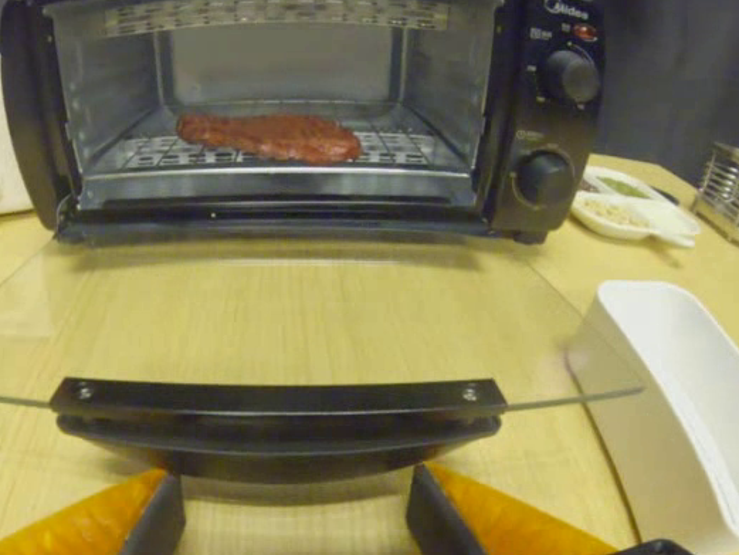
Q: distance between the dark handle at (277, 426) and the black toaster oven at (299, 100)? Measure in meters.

0.379 meters.

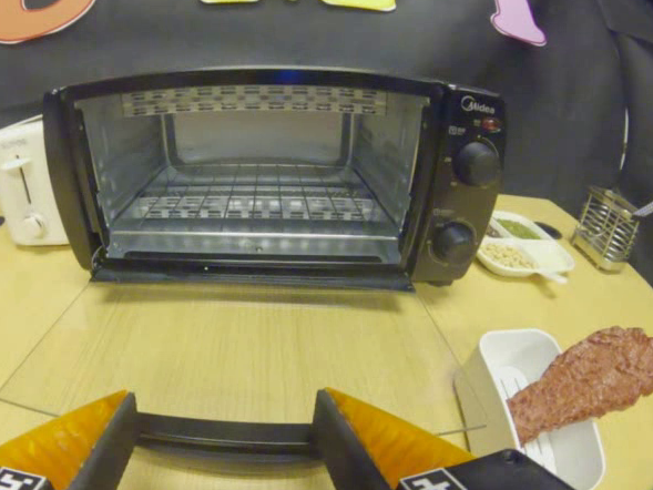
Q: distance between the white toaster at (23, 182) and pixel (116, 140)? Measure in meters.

0.126 meters.

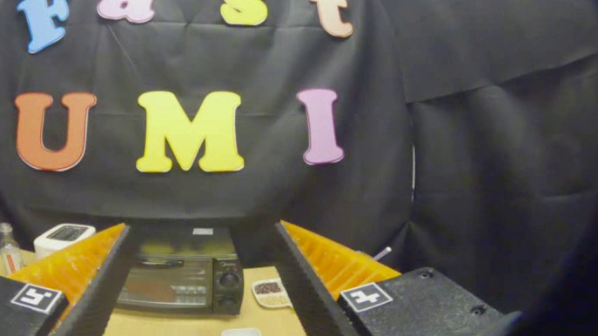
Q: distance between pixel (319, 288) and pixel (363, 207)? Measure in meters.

0.980 meters.

